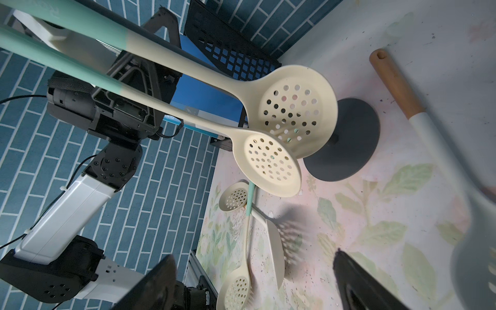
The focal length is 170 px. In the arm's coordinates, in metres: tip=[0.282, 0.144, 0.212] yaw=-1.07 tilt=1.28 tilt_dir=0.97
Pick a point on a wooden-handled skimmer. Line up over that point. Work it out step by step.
Wooden-handled skimmer: pixel (394, 85)
Where the gripper would land: (406, 270)
Gap right in the image ≈ 0.071 m (measured parallel to the ground, though from here the point appears left of the landing spot)
Gap up in the image ≈ 0.197 m
Image right, in the arm's axes = (cos(yaw), sin(yaw)) = (cos(-1.07), sin(-1.07)) = (0.480, -0.877)
Image up, in the arm's axes = (-sin(yaw), cos(yaw)) = (0.877, 0.480)
Move = gap right · image right + gap up · image up = 0.071 · (0.480, -0.877) + 0.197 · (0.877, 0.480) = (0.207, 0.032) m
Target = tip + move = (0.282, 0.144) + (0.207, 0.032) = (0.489, 0.176) m
Length of the move = √(0.207² + 0.032²) = 0.209 m
Lined up to begin with (within 0.02 m)? 0.209 ≥ 0.02, so no
